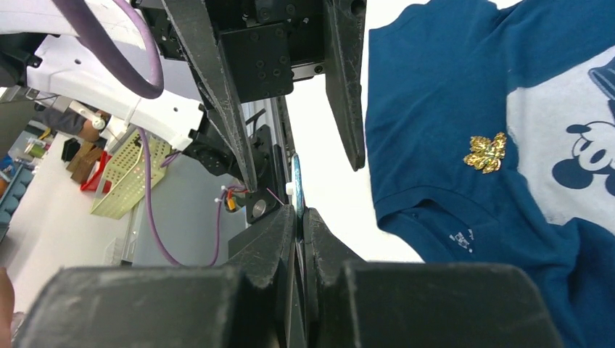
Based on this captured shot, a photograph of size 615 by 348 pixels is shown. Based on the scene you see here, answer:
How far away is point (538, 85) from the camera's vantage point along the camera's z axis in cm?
30.6

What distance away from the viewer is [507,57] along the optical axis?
0.333 meters

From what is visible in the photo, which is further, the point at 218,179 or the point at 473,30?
the point at 218,179

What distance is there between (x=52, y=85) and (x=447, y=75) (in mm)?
468

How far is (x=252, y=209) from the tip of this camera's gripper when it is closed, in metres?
0.386

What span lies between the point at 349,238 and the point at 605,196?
0.233 metres

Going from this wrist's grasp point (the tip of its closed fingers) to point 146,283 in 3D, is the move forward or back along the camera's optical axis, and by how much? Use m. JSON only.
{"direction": "back", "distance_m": 0.117}

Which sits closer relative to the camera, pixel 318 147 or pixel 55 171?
pixel 318 147

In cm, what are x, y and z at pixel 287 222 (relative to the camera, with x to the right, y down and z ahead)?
(-0.6, 1.8, 11.6)

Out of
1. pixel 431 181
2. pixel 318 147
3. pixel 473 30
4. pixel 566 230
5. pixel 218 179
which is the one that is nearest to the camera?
pixel 566 230

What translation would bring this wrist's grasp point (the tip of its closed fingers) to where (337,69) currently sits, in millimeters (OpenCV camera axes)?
(20, -71, 11)

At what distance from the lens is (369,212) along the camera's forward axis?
376mm

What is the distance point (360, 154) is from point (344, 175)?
0.271m

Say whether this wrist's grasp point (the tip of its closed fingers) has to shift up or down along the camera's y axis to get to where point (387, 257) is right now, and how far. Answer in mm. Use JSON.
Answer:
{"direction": "down", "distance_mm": 71}

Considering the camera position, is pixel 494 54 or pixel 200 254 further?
pixel 200 254

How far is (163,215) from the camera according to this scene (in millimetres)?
769

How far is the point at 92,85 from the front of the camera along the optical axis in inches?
14.70

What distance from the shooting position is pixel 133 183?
2.782 ft

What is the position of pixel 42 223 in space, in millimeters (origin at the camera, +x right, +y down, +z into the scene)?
(-1731, 331, 2049)

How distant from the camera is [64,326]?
3.0 centimetres

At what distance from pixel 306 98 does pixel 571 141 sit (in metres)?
0.397

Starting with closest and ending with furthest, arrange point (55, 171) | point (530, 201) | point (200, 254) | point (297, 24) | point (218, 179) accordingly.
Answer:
1. point (297, 24)
2. point (530, 201)
3. point (200, 254)
4. point (218, 179)
5. point (55, 171)

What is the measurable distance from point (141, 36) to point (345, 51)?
0.225 m

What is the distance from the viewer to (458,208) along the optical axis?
0.994 feet

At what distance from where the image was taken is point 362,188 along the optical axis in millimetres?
399

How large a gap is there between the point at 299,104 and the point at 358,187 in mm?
244

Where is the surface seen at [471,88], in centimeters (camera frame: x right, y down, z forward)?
(18.6, -9.6, 35.1)
